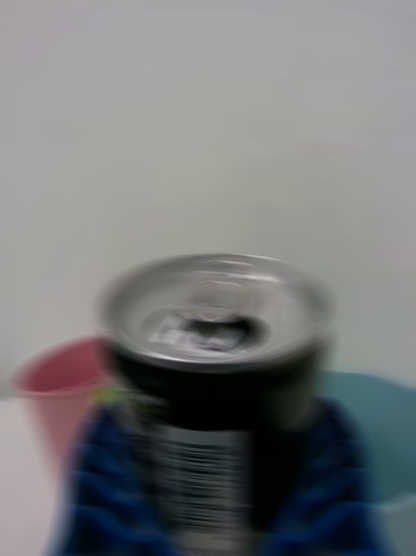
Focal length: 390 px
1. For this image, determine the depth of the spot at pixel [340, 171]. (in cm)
35.1
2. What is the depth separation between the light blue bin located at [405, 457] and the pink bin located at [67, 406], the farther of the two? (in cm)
11.8
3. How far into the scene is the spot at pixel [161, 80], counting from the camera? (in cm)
44.0
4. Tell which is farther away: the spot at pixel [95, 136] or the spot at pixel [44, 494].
spot at pixel [44, 494]
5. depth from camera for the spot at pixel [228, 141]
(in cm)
40.9
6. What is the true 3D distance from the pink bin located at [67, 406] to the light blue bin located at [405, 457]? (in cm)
35.2
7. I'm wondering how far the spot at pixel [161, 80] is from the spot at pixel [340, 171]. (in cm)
23.3
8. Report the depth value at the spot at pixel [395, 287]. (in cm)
35.2
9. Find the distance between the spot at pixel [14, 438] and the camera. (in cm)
78.9
